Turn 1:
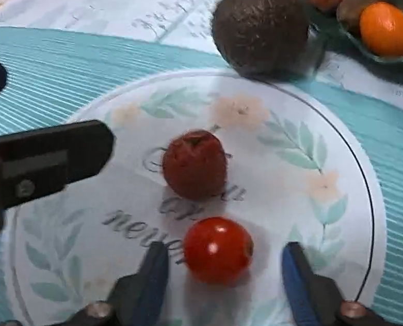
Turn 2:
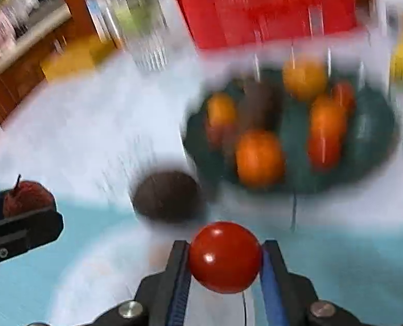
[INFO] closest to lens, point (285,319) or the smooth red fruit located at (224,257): point (285,319)
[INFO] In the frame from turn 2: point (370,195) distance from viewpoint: 0.261 metres
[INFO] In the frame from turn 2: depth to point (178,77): 0.522 metres
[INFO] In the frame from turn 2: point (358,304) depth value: 0.200 metres
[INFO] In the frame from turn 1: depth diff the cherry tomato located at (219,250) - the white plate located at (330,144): -0.049 metres
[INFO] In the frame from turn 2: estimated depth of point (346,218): 0.255 metres
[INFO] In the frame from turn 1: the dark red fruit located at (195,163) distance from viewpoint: 0.138 metres
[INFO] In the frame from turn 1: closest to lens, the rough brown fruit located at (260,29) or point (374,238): point (374,238)
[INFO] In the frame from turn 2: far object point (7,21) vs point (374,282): point (7,21)
